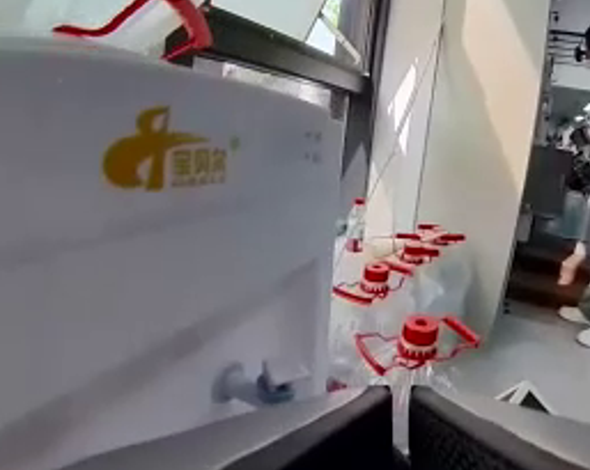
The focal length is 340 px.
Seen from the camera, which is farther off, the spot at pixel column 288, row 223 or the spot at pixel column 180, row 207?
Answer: The spot at pixel column 288, row 223
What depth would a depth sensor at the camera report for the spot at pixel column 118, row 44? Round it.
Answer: 0.17 m
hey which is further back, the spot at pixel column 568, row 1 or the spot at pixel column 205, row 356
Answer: The spot at pixel column 568, row 1
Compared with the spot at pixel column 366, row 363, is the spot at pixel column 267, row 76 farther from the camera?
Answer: Yes
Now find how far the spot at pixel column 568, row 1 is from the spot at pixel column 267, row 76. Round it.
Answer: 6.30 m
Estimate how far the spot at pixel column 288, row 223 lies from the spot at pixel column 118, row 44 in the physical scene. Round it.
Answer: 0.14 m
